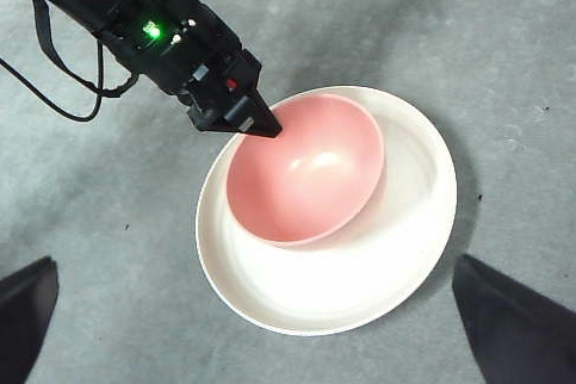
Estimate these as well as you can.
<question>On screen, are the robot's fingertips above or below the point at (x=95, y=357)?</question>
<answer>above</answer>
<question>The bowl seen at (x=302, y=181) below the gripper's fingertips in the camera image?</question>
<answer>no</answer>
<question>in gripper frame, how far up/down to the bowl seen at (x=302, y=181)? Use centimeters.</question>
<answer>down by 11.4 centimeters</answer>
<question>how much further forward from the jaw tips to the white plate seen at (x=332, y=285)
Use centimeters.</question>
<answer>21.3 centimeters</answer>
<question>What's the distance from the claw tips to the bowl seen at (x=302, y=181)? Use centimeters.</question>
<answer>31.3 centimeters</answer>
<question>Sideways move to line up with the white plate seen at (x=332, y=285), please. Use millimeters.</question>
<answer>right by 54 millimeters</answer>
